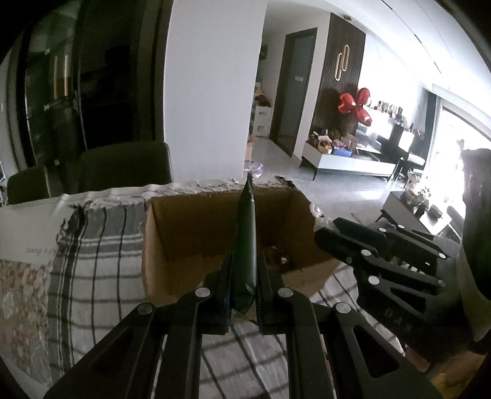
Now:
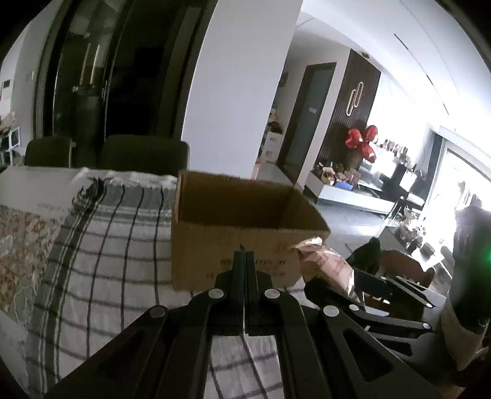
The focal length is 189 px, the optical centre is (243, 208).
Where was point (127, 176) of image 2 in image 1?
[108, 195]
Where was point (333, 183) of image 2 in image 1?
[331, 151]
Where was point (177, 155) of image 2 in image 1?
[157, 159]
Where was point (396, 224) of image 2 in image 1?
[400, 186]
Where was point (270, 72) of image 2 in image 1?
[248, 46]
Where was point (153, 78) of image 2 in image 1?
[124, 76]
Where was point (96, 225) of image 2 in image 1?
[83, 265]
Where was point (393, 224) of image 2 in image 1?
[396, 186]
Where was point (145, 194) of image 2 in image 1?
[128, 214]
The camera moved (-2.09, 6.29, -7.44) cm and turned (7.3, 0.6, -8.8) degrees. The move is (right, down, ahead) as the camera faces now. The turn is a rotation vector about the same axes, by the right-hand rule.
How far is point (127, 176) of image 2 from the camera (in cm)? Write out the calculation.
In image 1: (108, 195)
Lens distortion: too large to triangulate
Estimated depth ~ 53.2 cm
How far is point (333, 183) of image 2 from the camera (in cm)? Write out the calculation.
In image 1: (331, 151)
Lens distortion: too large to triangulate
Estimated depth ~ 215.0 cm
